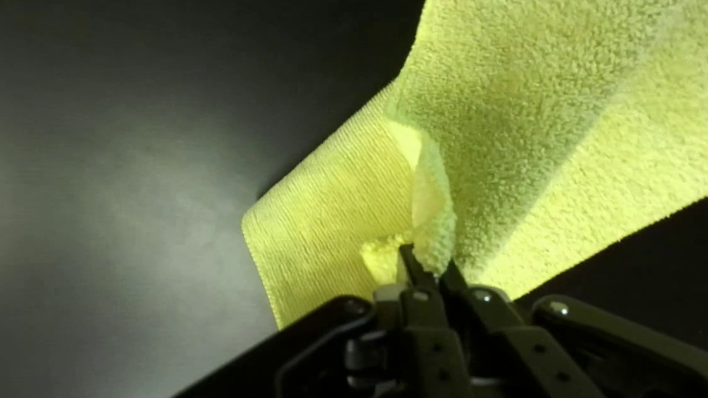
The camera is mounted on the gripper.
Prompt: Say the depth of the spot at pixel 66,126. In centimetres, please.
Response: 25.4

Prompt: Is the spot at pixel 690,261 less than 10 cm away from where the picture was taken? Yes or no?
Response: no

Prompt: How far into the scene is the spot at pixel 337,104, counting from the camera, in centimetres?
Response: 24.4

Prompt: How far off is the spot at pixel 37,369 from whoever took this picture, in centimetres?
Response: 32.2

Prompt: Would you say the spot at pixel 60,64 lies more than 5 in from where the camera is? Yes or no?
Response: yes

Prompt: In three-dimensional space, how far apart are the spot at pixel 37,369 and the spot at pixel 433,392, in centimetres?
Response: 35.0

